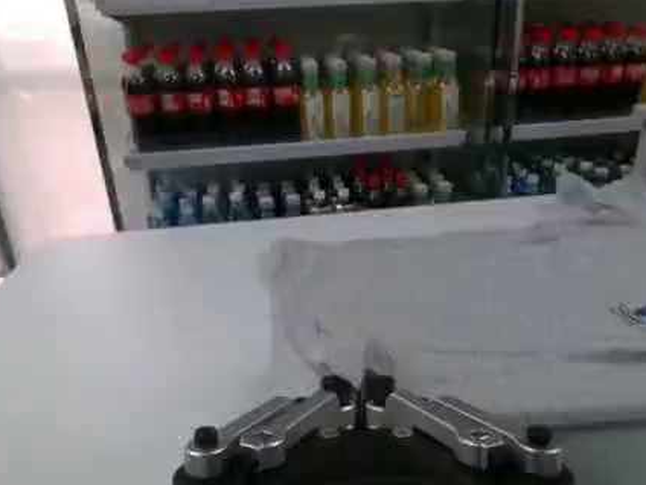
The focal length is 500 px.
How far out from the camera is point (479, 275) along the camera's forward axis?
0.44m

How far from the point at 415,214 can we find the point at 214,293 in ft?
0.88

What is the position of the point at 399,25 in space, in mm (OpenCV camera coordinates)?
(241, -676, 1587)

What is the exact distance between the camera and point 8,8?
1669 mm

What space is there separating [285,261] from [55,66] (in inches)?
65.85

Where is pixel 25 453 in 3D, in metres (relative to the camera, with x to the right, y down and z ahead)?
(-0.167, 0.119, 0.277)

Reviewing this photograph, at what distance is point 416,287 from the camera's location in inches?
16.57

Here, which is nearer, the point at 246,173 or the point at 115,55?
the point at 115,55

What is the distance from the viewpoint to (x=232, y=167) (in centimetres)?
150.3

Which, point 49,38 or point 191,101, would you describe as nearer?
point 191,101

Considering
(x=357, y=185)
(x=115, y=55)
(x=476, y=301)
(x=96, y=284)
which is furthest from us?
(x=357, y=185)

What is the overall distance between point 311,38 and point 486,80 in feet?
1.90

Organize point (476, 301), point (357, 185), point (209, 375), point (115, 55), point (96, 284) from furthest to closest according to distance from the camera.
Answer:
1. point (357, 185)
2. point (115, 55)
3. point (96, 284)
4. point (476, 301)
5. point (209, 375)

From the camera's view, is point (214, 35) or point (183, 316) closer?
point (183, 316)

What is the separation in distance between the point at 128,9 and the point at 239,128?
0.36m

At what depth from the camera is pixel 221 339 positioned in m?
0.38

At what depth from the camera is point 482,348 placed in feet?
1.07

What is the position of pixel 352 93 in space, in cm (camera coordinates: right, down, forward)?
(7.8, -38.7, 132.6)

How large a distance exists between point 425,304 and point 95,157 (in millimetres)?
1797

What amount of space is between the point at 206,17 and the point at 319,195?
0.62m

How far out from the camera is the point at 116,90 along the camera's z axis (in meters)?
1.21

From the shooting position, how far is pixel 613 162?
59.66 inches

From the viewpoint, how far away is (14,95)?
176.8 centimetres
